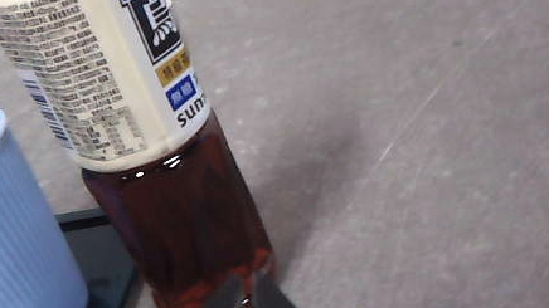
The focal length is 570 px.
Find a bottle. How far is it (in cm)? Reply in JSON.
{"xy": [78, 14], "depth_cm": 17.5}
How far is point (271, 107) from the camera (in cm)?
41.9
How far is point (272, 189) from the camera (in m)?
0.339
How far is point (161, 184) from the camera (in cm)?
21.1
